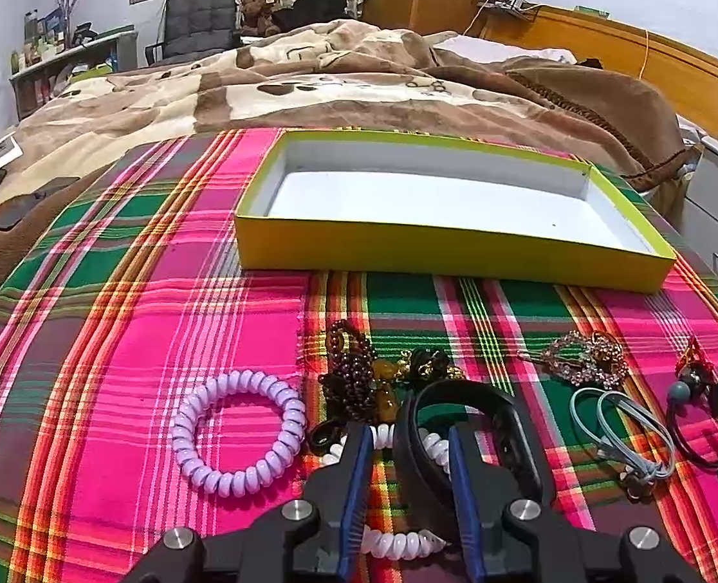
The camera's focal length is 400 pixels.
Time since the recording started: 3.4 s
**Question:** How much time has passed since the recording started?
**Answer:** 3.4 seconds

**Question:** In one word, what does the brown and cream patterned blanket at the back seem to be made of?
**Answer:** Fabric

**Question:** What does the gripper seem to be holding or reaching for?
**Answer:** A black wristband

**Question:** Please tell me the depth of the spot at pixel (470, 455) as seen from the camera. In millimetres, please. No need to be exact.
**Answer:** Estimated at 94 millimetres.

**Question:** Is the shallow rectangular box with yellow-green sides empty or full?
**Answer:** The box is empty.

